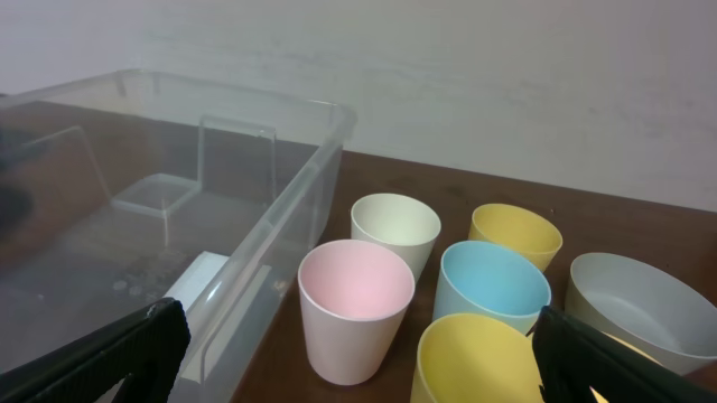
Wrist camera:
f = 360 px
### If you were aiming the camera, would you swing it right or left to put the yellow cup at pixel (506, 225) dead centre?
Right

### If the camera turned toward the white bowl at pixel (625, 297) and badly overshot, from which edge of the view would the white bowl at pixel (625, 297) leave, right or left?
Left

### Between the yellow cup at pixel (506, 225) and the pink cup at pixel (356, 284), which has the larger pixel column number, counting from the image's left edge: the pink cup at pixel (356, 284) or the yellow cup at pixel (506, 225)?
The yellow cup

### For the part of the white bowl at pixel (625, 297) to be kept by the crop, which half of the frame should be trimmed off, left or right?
Left

